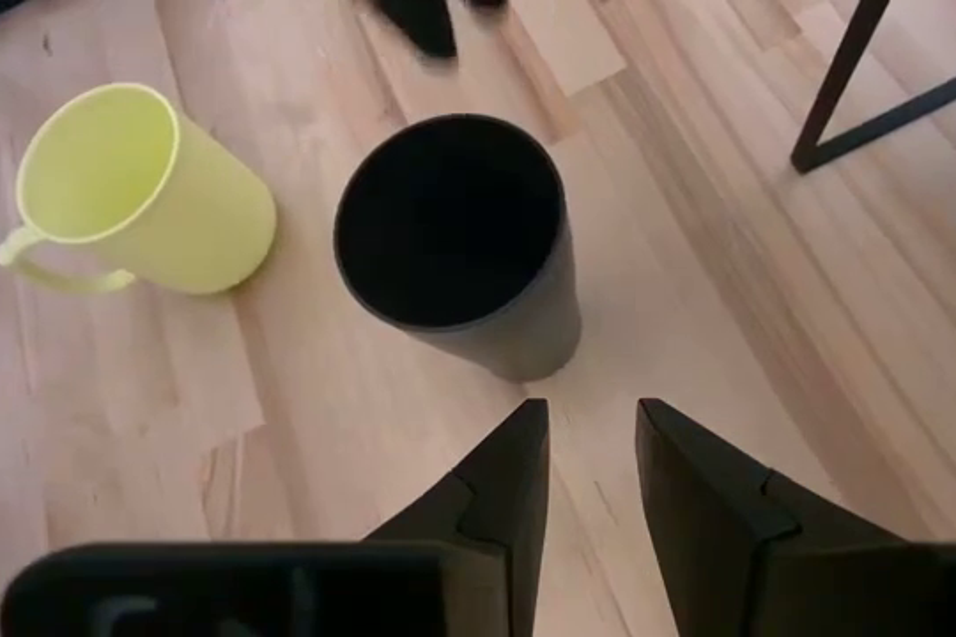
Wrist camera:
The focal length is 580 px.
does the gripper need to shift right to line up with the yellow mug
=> no
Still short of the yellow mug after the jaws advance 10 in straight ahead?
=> no
